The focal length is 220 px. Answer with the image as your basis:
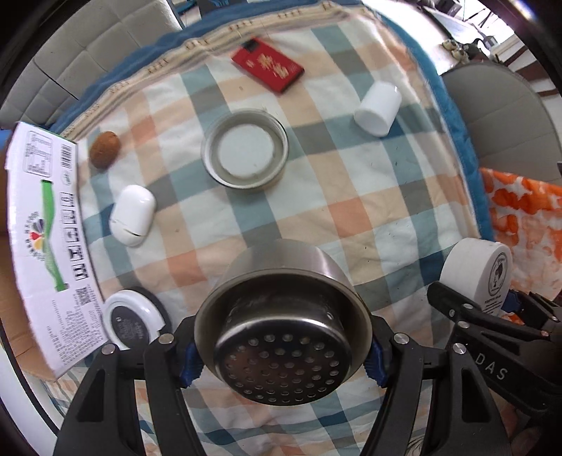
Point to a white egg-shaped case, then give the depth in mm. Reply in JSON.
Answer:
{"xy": [132, 215], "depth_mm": 160}

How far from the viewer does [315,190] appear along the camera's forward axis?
160 mm

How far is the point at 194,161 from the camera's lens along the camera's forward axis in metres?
0.157

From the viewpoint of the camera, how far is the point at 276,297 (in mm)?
77

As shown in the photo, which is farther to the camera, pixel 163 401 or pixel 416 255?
pixel 416 255

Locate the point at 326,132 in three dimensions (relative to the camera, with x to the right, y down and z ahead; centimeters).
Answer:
(3.4, -8.4, 15.3)

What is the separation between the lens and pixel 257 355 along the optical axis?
70 mm

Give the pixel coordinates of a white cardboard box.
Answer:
(42, 245)

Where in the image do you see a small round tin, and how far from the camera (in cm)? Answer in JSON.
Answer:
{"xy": [246, 152], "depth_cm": 15.7}

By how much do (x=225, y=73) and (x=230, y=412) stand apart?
1.102ft

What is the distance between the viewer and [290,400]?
0.077 m

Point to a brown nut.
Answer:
(104,149)

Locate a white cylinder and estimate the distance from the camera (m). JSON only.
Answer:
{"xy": [378, 108], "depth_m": 0.141}

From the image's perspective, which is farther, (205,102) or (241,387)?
(205,102)

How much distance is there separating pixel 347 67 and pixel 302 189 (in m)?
0.131

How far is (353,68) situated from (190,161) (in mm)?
170

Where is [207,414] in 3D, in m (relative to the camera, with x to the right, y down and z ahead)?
(-0.086, 0.202, 0.175)

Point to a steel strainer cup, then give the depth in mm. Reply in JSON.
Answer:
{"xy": [281, 326], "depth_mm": 67}

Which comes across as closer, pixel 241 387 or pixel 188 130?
pixel 241 387

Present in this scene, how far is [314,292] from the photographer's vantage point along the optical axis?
3.30 inches

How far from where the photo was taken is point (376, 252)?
0.537 feet

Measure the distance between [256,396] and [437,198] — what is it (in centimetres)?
20.0

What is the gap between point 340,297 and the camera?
0.086 metres
